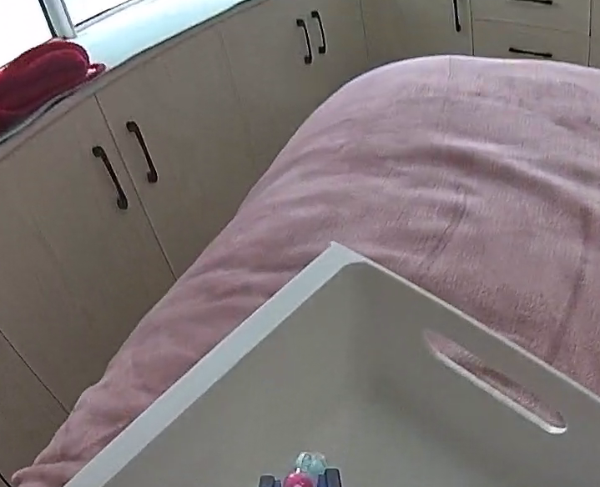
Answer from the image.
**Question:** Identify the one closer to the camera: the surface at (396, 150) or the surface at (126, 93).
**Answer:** the surface at (396, 150)

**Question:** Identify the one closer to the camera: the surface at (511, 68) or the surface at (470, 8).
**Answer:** the surface at (511, 68)

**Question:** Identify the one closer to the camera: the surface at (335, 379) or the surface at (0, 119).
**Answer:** the surface at (335, 379)

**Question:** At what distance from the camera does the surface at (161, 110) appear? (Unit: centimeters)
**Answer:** 93 centimeters

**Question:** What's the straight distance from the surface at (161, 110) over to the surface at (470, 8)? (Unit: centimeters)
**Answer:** 99 centimeters

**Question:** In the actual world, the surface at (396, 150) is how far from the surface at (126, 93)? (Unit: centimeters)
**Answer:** 56 centimeters

